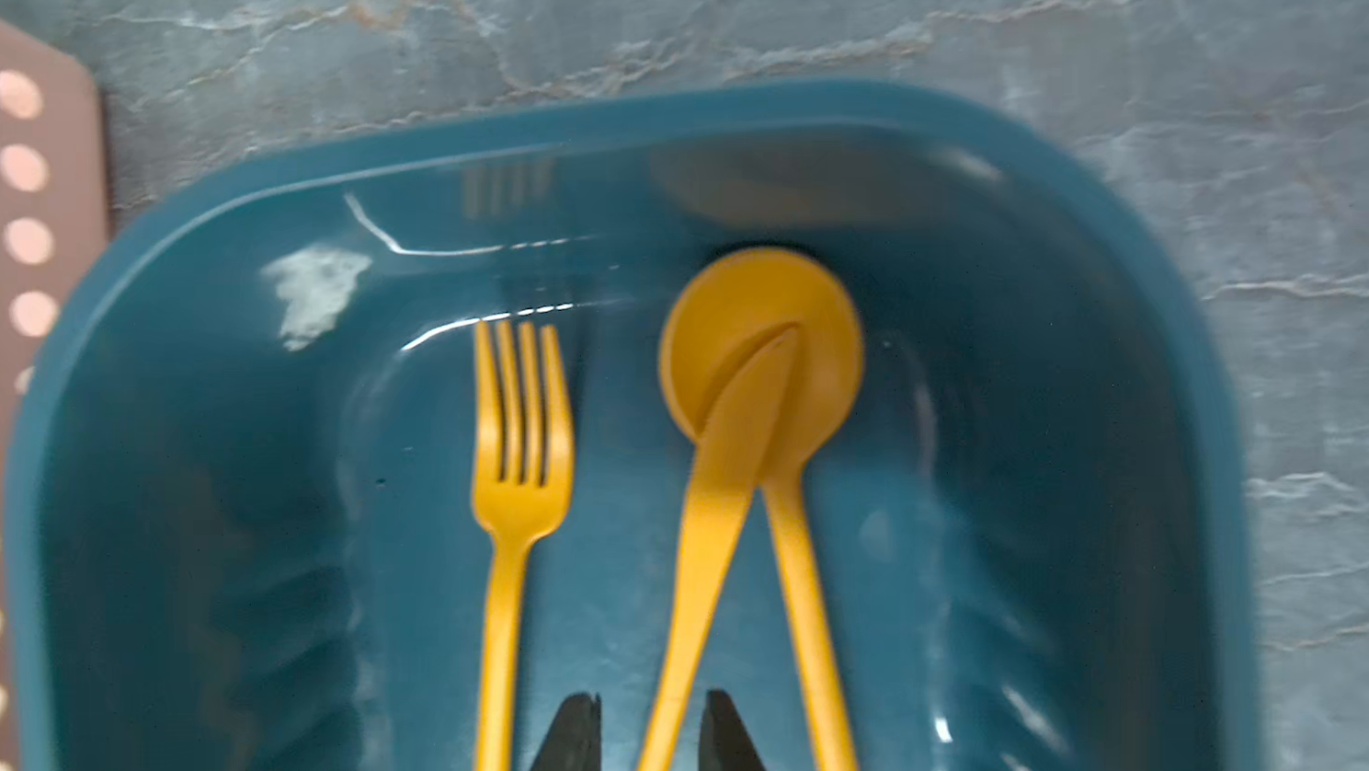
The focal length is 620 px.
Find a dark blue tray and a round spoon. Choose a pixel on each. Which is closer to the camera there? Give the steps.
Dark blue tray: at (643, 111), depth ≈ 7.8 cm
Round spoon: at (761, 308), depth ≈ 12.7 cm
Compare the depths: 7.8 < 12.7
Closer: dark blue tray
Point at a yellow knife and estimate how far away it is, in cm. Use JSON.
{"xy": [698, 584], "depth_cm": 13.6}
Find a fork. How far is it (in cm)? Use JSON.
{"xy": [524, 451], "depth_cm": 14.3}
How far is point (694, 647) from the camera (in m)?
0.137
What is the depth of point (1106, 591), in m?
0.091
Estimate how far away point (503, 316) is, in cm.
13.9
